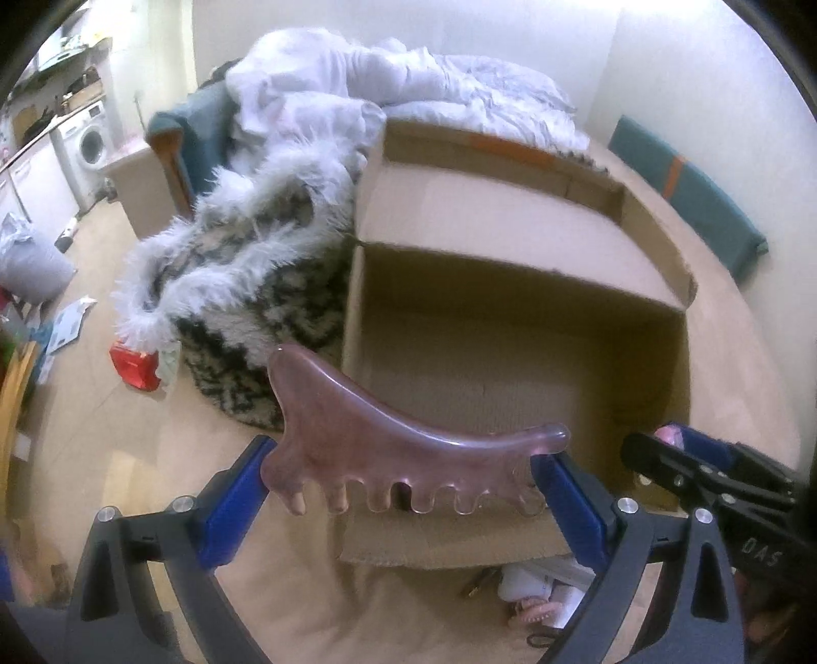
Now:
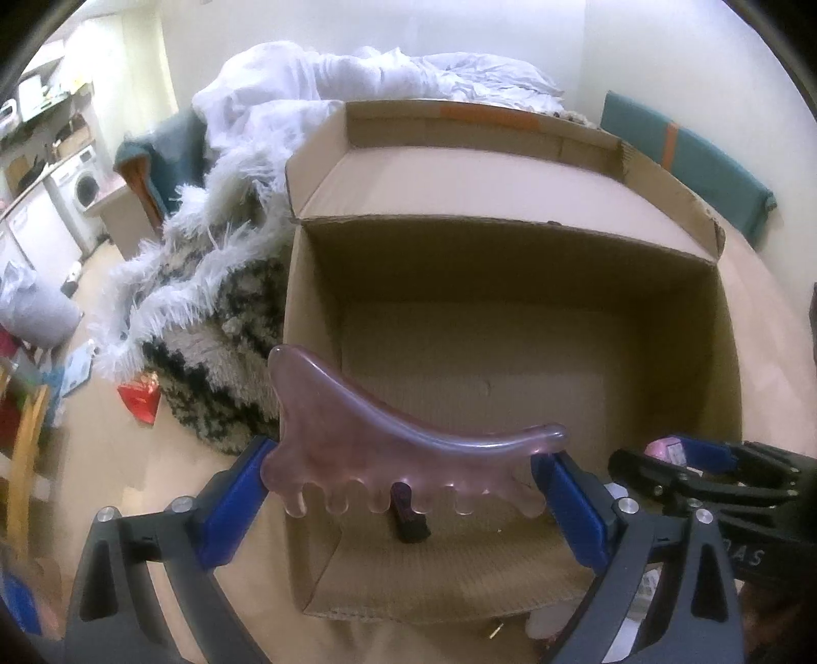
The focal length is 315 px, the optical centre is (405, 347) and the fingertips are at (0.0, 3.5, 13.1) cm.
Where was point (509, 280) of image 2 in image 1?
[512, 302]
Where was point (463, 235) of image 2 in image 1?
[485, 271]
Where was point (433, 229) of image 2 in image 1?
[463, 265]
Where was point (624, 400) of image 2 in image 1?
[594, 411]
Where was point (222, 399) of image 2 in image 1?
[256, 377]
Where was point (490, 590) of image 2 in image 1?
[478, 546]
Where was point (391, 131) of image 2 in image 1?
[422, 150]
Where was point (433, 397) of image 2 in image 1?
[439, 394]
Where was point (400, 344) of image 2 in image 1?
[415, 345]
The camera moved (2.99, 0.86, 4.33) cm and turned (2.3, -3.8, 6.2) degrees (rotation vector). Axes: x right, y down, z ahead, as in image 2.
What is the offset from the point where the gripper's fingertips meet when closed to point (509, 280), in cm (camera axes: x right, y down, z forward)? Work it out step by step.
In image 1: (512, 302)
Lens distortion: small
Corrected for the turn = (512, 302) rotated by (-2.3, 3.8, -6.2) degrees = (530, 301)
Disparity in x = 530 − 509 = 21 px
Pixels from centre = 530 − 405 = 125 px
Depth = (focal length × move right − pixels from centre × move ahead) / disparity = (315 × 2.99 − 125 × 4.33) / 21 = (941.85 − 541.25) / 21 = 400.6 / 21 = 19.1 cm
Right of the camera ≈ 6.6 cm
Down from the camera ≈ -4.3 cm
From the fingertips = (right, down, depth) − fingertips = (6.6, -4.3, 19.1) − (0.0, 3.5, 13.1) = (6.6, -7.8, 6.0) cm
Between the fingers? no
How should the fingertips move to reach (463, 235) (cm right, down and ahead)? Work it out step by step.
In image 1: (485, 271)
Lens distortion: small
Corrected for the turn = (485, 271) rotated by (-2.3, 3.8, -6.2) degrees = (499, 274)
Disparity in y = 274 − 235 = 39 px
Pixels from centre = 274 − 347 = -73 px
Depth = (focal length × move down − pixels from centre × move ahead) / disparity = (315 × 0.86 − (-73) × 4.33) / 39 = (270.9 − (-316.09)) / 39 = 586.99 / 39 = 15.1 cm
Right of the camera ≈ 2.9 cm
Down from the camera ≈ -5.7 cm
From the fingertips = (right, down, depth) − fingertips = (2.9, -5.7, 15.1) − (0.0, 3.5, 13.1) = (2.9, -9.2, 2.0) cm
Between the fingers? no
